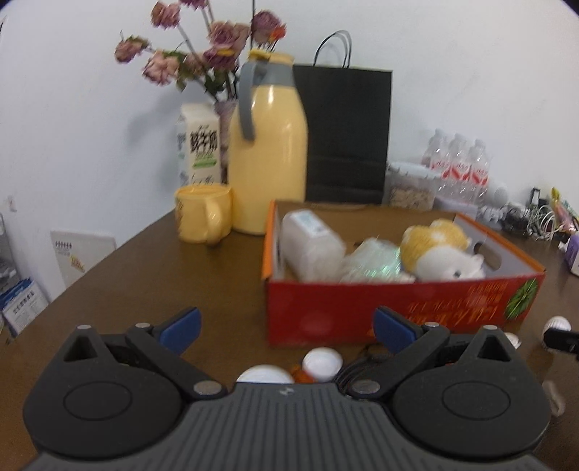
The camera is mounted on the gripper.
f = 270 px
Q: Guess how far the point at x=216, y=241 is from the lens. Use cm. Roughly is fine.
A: That's 39 centimeters.
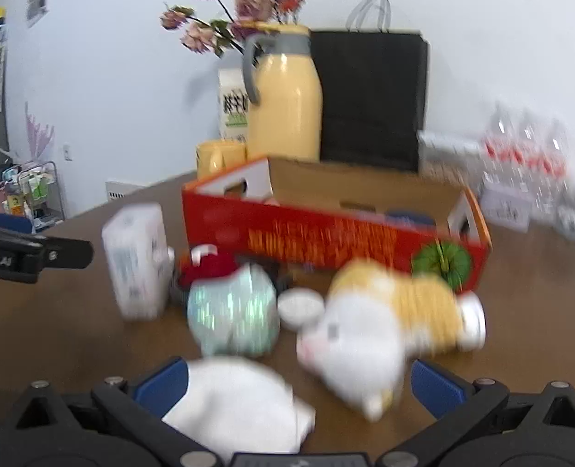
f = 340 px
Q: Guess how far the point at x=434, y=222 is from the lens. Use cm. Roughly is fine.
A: That's 44 centimeters.
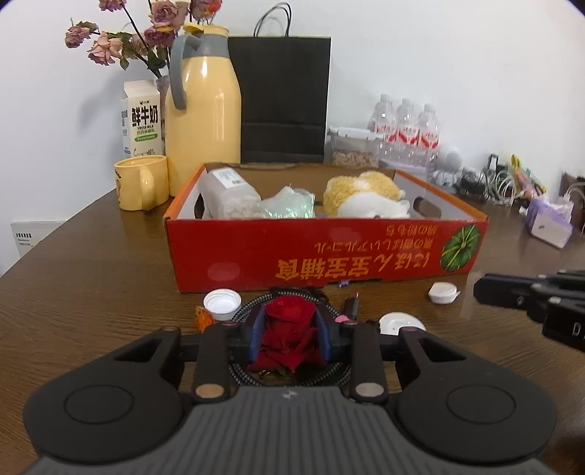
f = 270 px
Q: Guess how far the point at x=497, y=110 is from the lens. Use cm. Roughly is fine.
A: That's 59 centimeters.
